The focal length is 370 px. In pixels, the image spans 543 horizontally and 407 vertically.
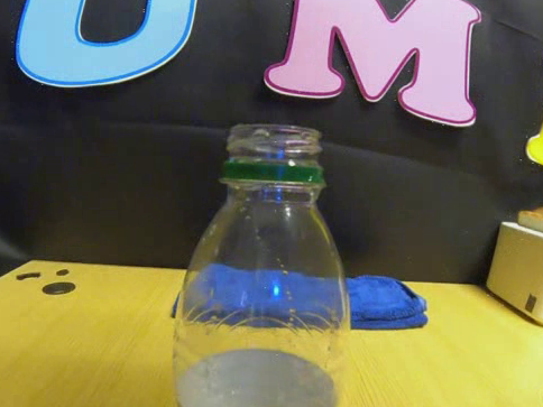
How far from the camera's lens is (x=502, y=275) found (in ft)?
1.760

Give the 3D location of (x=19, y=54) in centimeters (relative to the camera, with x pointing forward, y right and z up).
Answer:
(37.5, -33.6, 26.8)

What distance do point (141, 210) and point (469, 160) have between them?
50.7 cm

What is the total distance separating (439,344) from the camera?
1.109 feet

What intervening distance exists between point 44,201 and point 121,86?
0.216 metres

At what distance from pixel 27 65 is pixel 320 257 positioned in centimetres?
51.2

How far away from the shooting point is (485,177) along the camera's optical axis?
0.531m

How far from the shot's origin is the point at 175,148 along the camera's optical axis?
459 mm

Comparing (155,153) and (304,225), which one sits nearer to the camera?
(304,225)

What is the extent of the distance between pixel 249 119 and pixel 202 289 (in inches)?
15.55

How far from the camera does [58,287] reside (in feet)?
1.308

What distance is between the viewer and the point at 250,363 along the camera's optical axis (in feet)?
0.293

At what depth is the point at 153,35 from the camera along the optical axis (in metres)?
0.404

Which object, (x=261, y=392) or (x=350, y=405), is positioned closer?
(x=261, y=392)

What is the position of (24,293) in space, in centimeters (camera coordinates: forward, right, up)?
(37.3, -32.2, -11.6)

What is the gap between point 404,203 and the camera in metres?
0.521

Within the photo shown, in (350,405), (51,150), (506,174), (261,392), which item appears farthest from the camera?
(506,174)

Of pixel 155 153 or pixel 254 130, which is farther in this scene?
pixel 155 153

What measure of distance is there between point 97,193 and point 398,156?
430 mm

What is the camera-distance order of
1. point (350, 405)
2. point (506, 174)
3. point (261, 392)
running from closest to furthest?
1. point (261, 392)
2. point (350, 405)
3. point (506, 174)

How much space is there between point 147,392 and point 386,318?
274 millimetres

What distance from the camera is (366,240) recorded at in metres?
0.531

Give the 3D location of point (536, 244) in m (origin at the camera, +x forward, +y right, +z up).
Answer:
(0.473, 0.439, -0.047)
